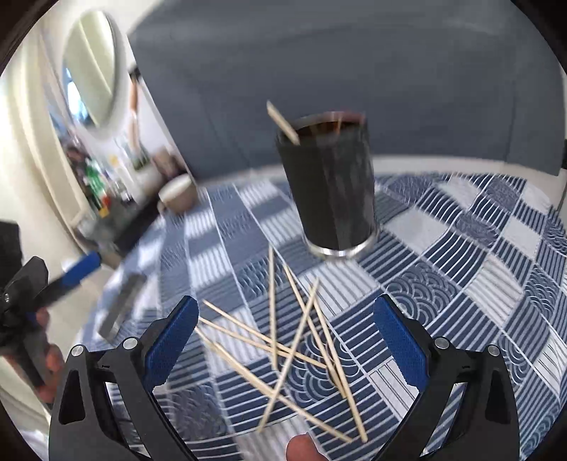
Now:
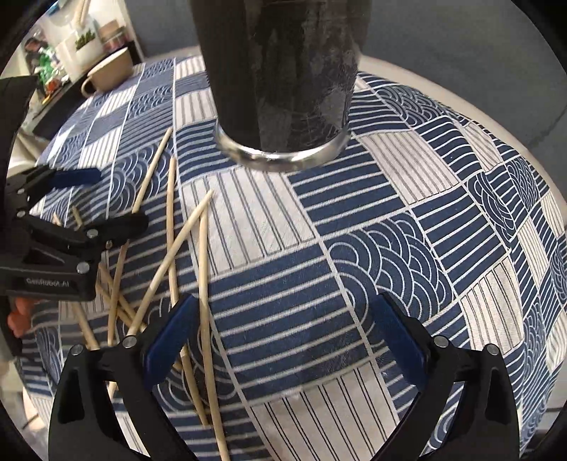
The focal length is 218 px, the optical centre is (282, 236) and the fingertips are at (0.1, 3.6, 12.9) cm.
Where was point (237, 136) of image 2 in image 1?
[323, 244]
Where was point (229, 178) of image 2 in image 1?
[325, 269]
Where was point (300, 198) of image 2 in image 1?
[366, 270]
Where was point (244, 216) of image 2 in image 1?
[341, 285]
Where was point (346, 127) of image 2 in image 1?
[377, 223]
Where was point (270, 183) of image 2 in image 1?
[348, 267]
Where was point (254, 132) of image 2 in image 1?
[334, 241]
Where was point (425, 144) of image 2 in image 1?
[423, 212]
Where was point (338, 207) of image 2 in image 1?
[385, 268]
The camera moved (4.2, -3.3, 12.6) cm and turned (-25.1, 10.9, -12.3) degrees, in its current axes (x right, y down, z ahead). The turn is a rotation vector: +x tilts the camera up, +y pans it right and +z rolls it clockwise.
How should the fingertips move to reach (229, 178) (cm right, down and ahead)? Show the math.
Same point in image 1: (325, 269)
Lens distortion: small
Without the rotation = (325, 269) rotated by (25.1, -10.9, 12.3) degrees = (286, 176)
Disparity in x = 286 - 229 = 57 px
Pixels from centre = 286 - 282 = 4 px
Depth = (focal length * move right - pixels from centre * move ahead) / disparity = (218 * 4.2 - 4 * 12.6) / 57 = (915.6 - 50.4) / 57 = 865.2 / 57 = 15.2 cm
Right of the camera: about -3.9 cm
Down from the camera: about -4.2 cm
Offset = (right, down, depth) - fingertips = (-3.9, -4.2, 15.2) - (0.1, 3.6, 12.9) = (-4.0, -7.8, 2.3) cm
Would the fingertips close on that exact spot? no
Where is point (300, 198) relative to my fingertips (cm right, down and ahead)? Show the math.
Same point in image 1: (366, 270)
Lens distortion: too large to triangulate
Depth by eye: about 13.8 cm
Right of the camera = (x - centre x) * depth / focal length = (300 - 282) * 13.8 / 218 = 1.1 cm
Down from the camera = (y - centre y) * depth / focal length = (198 - 236) * 13.8 / 218 = -2.4 cm
Offset = (right, down, depth) - fingertips = (1.1, -2.4, 13.8) - (0.1, 3.6, 12.9) = (1.0, -6.0, 0.9) cm
Would the fingertips close on that exact spot? no
